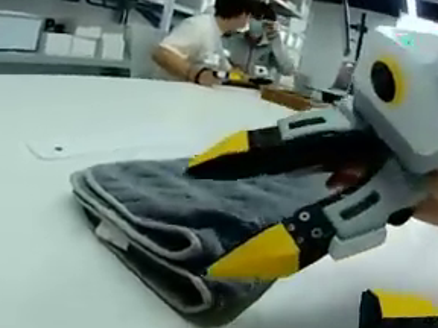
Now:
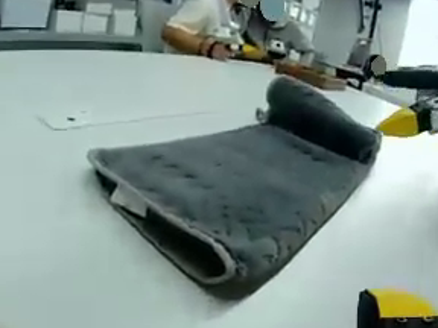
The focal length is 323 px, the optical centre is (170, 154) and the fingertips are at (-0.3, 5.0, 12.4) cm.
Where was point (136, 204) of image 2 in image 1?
[119, 239]
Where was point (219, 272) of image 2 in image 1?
[198, 302]
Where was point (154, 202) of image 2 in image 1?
[136, 233]
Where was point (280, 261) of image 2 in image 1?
[258, 291]
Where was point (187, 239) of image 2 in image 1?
[167, 272]
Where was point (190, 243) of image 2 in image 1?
[170, 275]
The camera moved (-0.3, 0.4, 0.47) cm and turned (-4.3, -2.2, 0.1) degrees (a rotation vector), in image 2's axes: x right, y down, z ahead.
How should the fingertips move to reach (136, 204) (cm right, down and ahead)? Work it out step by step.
Match in image 1: (119, 239)
Lens distortion: small
Without the rotation = (119, 239) rotated by (4.3, 2.2, -0.1) degrees = (133, 213)
Parallax in y = 213 - 204 = 9 px, too small to triangulate
Depth ≈ 21.4 cm
Right of the camera = (x - centre x) · depth / focal length = (136 - 170) · 21.4 / 323 = -2.3 cm
Down from the camera = (y - centre y) · depth / focal length = (204 - 154) · 21.4 / 323 = 3.3 cm
Offset = (right, down, depth) - fingertips = (-2.3, 3.3, 21.4) - (-0.3, 5.0, 12.4) = (-2.0, -1.7, 9.0) cm
Is that point where the fingertips would close? no
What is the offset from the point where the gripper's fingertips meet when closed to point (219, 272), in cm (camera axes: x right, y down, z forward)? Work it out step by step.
Match in image 1: (198, 302)
Lens distortion: too large to triangulate
Depth ≈ 17.1 cm
Right of the camera ≈ 2.7 cm
Down from the camera ≈ 6.6 cm
Offset = (right, down, depth) - fingertips = (2.7, 6.6, 17.1) - (-0.3, 5.0, 12.4) = (3.0, 1.6, 4.7) cm
Is that point where the fingertips would close? no
